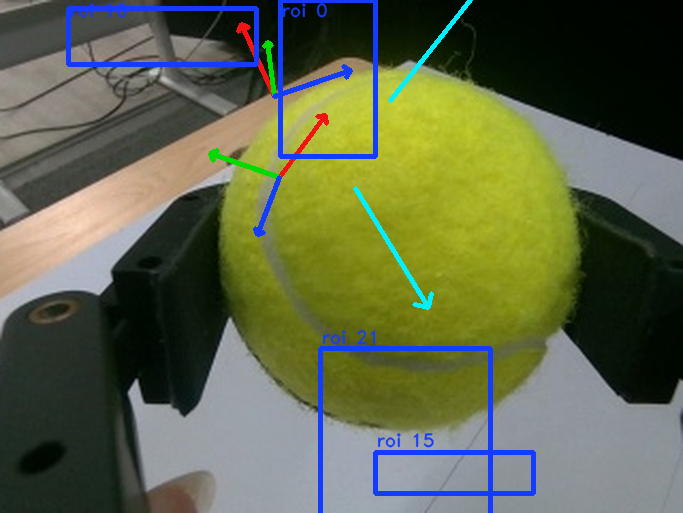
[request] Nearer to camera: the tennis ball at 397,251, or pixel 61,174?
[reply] tennis ball at 397,251
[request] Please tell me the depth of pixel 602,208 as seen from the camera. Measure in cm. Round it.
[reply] 9
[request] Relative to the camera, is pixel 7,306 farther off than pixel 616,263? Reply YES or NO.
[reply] YES.
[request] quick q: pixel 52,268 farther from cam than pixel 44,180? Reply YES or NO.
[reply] NO.
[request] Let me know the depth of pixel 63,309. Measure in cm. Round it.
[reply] 8
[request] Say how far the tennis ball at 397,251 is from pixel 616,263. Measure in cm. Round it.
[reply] 4
